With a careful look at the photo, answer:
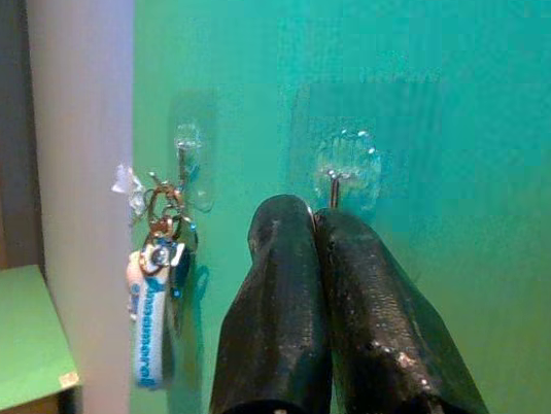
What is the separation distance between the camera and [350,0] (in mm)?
112

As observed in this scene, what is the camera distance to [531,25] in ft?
0.257

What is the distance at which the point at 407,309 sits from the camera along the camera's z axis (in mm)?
64

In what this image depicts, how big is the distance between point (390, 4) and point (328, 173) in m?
0.049

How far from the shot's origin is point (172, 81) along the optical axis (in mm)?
215

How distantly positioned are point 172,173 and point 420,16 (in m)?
0.157

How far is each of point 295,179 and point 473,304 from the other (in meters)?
0.067

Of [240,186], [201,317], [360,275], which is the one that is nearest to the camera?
[360,275]

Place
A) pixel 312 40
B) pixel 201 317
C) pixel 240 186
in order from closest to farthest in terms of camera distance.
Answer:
pixel 312 40, pixel 240 186, pixel 201 317

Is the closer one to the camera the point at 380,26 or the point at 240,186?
the point at 380,26

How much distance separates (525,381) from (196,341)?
0.538 ft

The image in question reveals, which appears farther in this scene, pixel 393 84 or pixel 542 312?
pixel 393 84

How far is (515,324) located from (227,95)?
129 millimetres

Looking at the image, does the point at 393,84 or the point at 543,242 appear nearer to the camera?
the point at 543,242

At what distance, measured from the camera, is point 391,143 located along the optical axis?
0.352 feet

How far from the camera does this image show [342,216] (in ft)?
0.310

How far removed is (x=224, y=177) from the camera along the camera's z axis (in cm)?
17.9

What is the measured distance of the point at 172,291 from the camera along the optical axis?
0.203m

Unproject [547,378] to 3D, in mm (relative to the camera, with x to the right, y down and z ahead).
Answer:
(55, 34, 84)

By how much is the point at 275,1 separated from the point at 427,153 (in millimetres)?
77

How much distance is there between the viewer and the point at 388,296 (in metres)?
0.065

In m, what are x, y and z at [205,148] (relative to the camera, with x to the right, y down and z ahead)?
(-0.032, -0.027, 0.190)

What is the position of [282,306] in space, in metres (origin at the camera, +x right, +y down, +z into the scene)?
(0.001, 0.015, 0.063)
